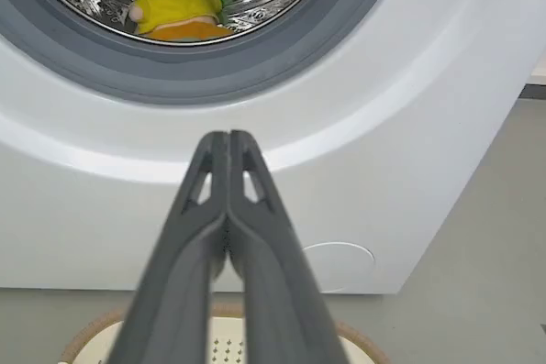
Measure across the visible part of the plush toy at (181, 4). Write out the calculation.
Physical size ≈ 11.5 cm
Endpoints: (132, 4), (223, 4)
Apparent size = 223 - 132 = 91 px
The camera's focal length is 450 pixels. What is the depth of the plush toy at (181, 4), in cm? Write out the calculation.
Depth = focal length · physical size / apparent size = 450 · 11.5 / 91 = 56.9 cm
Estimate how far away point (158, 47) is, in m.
0.45
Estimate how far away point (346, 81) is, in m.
0.39
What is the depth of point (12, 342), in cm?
52.7
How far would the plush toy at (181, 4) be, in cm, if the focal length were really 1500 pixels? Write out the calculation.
Depth = focal length · physical size / apparent size = 1500 · 11.5 / 91 = 189.6 cm
